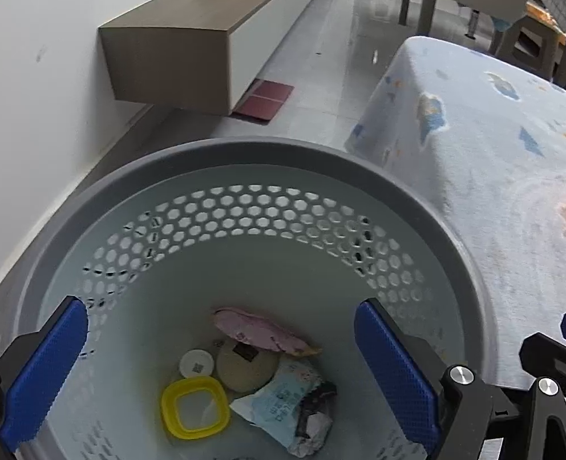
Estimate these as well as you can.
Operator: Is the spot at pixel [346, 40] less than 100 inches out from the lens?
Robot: Yes
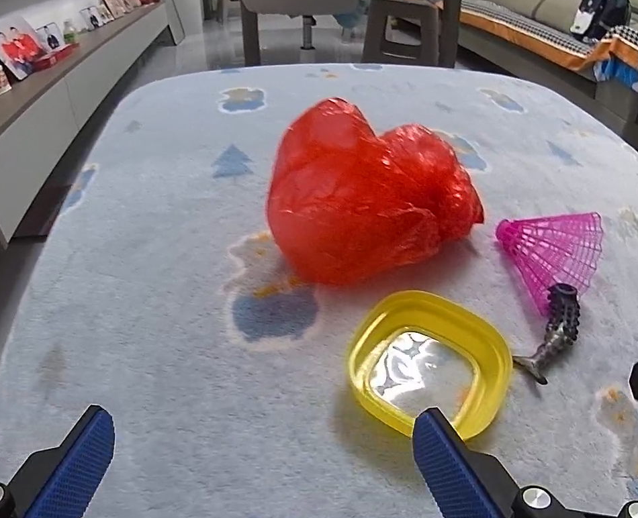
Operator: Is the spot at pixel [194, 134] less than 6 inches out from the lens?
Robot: No
